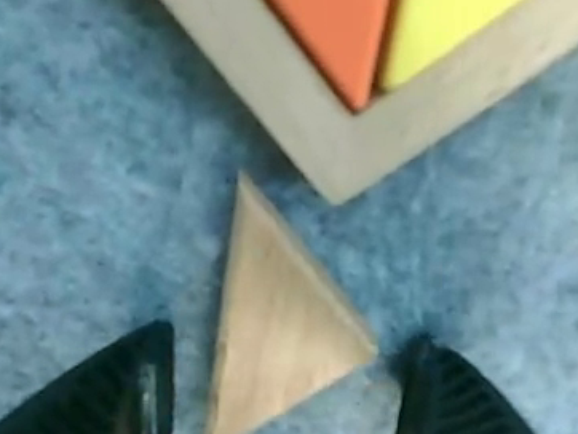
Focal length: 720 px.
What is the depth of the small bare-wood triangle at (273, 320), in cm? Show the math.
Actual size ≈ 2.3 cm
Endpoints: (218, 314), (369, 332)
Size in pixels = √((369 - 218)² + (332 - 314)²) = 152 px
Distance = focal length · actual size / size in pixels = 720 · 2.3 / 152 = 10.9 cm
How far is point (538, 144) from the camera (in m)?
0.101
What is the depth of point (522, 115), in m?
0.099
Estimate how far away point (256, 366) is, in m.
0.112
